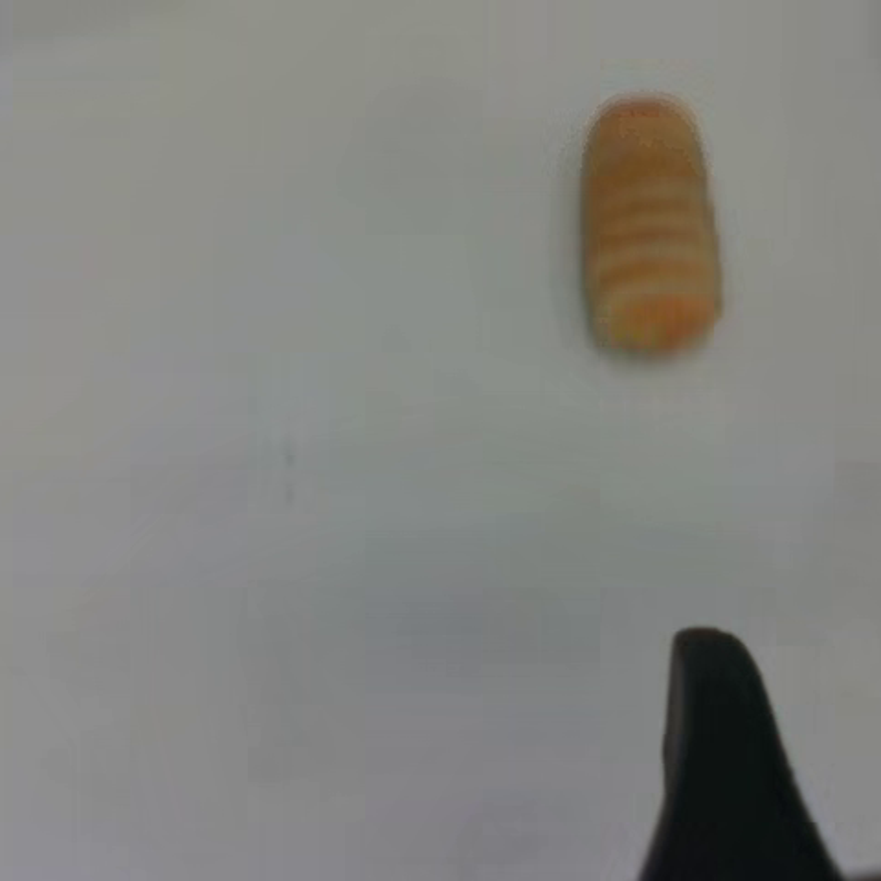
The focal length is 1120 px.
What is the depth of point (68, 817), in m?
0.435
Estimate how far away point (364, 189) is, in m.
0.596
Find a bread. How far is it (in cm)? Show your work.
Location: (652, 246)
Opposite edges: (584, 225), (713, 225)
Size in pixels = 713 − 584 = 129 px
Physical size ≈ 6.2 cm
Depth = focal length × physical size ÷ size in pixels = 1120 × 6.2 ÷ 129 = 53.8 cm
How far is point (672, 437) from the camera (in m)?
0.519
